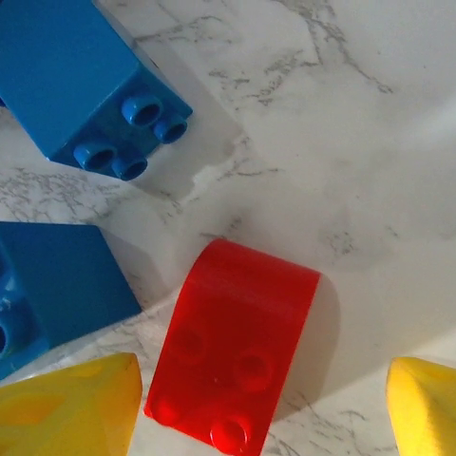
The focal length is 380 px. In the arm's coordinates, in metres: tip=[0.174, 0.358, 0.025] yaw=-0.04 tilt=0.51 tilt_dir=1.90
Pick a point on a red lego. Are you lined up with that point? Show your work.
Red lego: pixel (244, 301)
Spot straight below the gripper: (264, 375)
Gap right in the image ≈ -0.004 m
Gap up in the image ≈ 0.019 m
Image right, in the arm's axes = (cos(yaw), sin(yaw)) = (cos(-0.04), sin(-0.04)) = (0.999, -0.040)
Image up, in the arm's axes = (-sin(yaw), cos(yaw)) = (0.040, 0.999)
Move = gap right * image right + gap up * image up = -0.004 * (0.999, -0.040) + 0.019 * (0.040, 0.999) = (-0.003, 0.019) m
Goal = tip + move = (0.174, 0.358) + (-0.003, 0.019) = (0.171, 0.377) m
Distance to move = sqrt((-0.003)^2 + 0.019^2) = 0.019 m
Lined up (within 0.02 m)? 0.019 < 0.02, so yes
